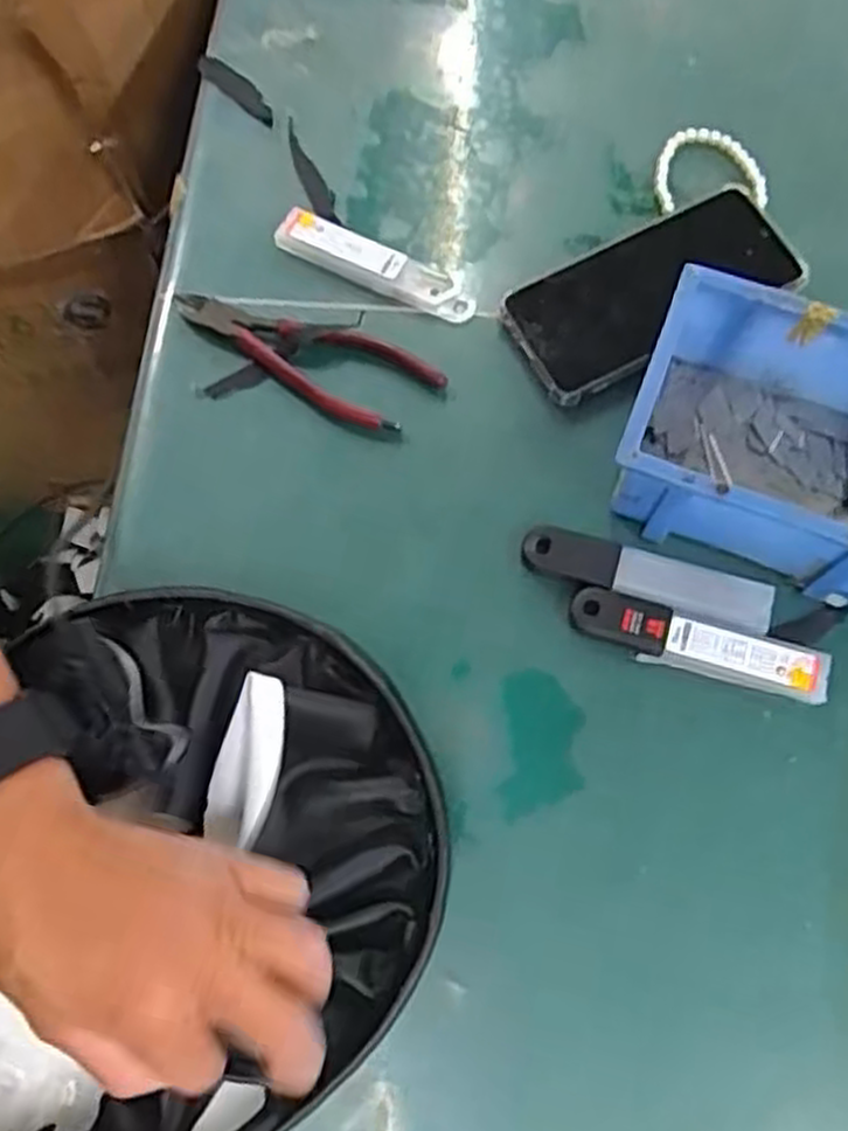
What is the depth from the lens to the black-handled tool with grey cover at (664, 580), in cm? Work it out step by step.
Edges: (522, 541), (772, 612)
Real span across the view ~ 13.4 cm
Span in the image = sqrt((772 - 522)**2 + (612 - 541)**2) = 260 px
Focal length ~ 900 px
Distance = focal length * real span / span in the image = 900 * 13.4 / 260 = 46.4 cm
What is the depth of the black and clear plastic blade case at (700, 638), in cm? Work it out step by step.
Edges: (569, 610), (828, 685)
Real span across the view ~ 13.6 cm
Span in the image = sqrt((828 - 569)**2 + (685 - 610)**2) = 270 px
Distance = focal length * real span / span in the image = 900 * 13.6 / 270 = 45.3 cm
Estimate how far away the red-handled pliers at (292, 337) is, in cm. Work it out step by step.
Edges: (176, 297), (446, 387)
Real span across the view ~ 16.2 cm
Span in the image = sqrt((446 - 176)**2 + (387 - 297)**2) = 285 px
Distance = focal length * real span / span in the image = 900 * 16.2 / 285 = 51.2 cm
